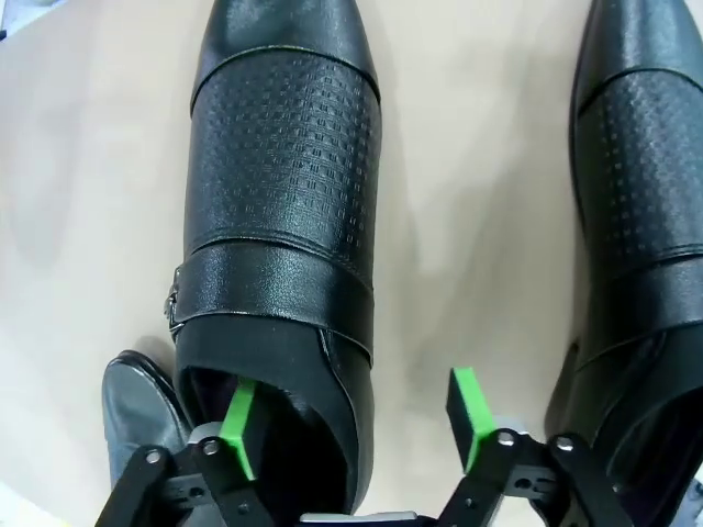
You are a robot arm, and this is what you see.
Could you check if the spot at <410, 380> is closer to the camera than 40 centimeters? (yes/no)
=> yes
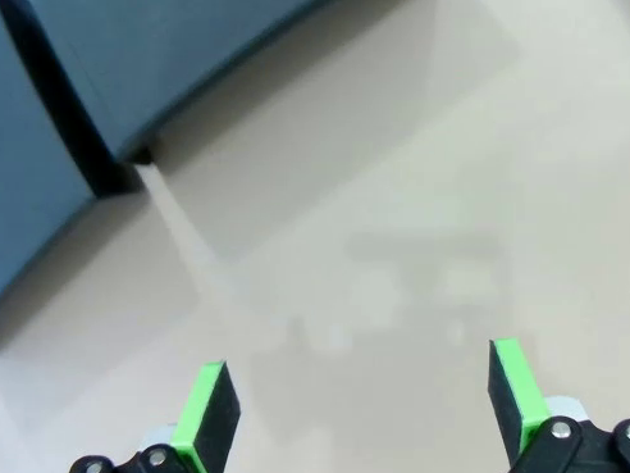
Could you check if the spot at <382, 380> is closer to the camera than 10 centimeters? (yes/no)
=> no
